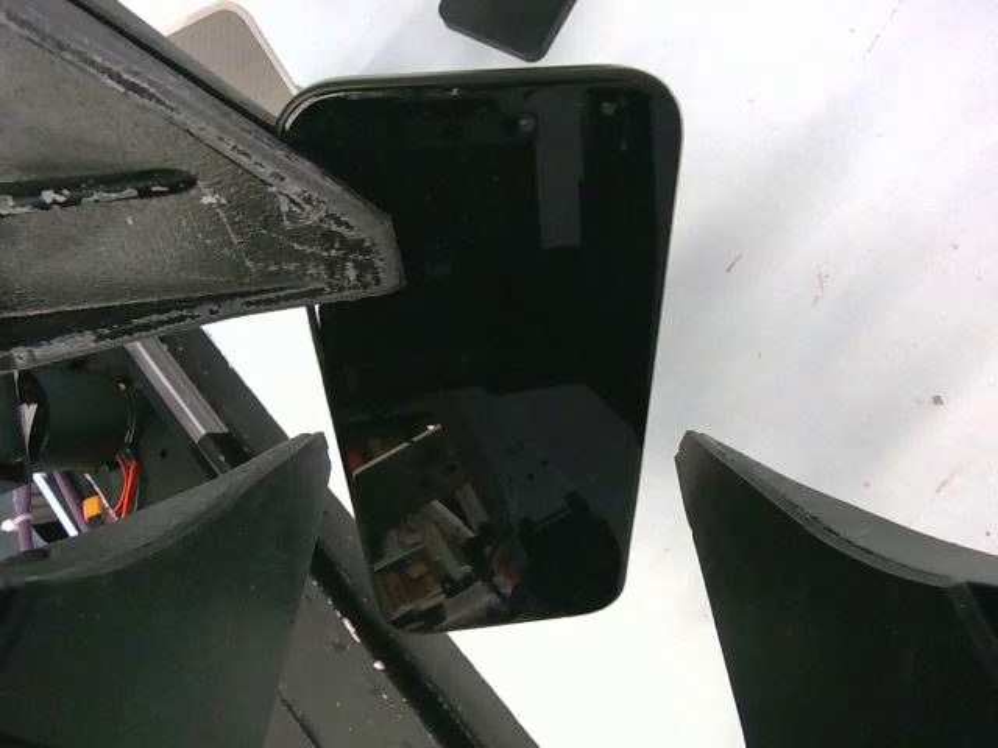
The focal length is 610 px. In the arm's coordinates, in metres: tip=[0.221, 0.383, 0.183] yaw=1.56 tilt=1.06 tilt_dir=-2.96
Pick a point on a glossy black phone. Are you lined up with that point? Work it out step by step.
Glossy black phone: at (490, 382)
Where the gripper would land, going straight down: (501, 447)
Gap right in the picture ≈ 0.005 m
Gap up in the picture ≈ 0.013 m
Picture right, in the arm's axes = (cos(yaw), sin(yaw)) = (cos(1.56), sin(1.56)) = (0.011, 1.000)
Picture up, in the arm's axes = (-sin(yaw), cos(yaw)) = (-1.000, 0.011)
Move = gap right × picture right + gap up × picture up = 0.005 × (0.011, 1.000) + 0.013 × (-1.000, 0.011) = (-0.013, 0.005) m
Target = tip + move = (0.221, 0.383) + (-0.013, 0.005) = (0.208, 0.388) m
Length of the move = √((-0.013)² + 0.005²) = 0.014 m
Lined up (within 0.02 m)? 0.014 < 0.02, so yes
